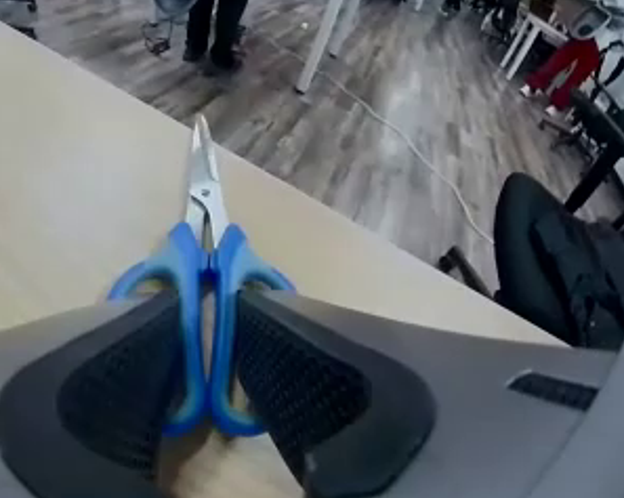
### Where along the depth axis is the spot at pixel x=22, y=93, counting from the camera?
0.12 m

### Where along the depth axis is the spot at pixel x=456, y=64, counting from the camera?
2.92 m

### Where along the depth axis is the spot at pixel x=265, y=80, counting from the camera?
1.55 m

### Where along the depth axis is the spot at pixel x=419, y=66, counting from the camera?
2.49 m

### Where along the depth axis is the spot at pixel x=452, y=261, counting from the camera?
1.25 m

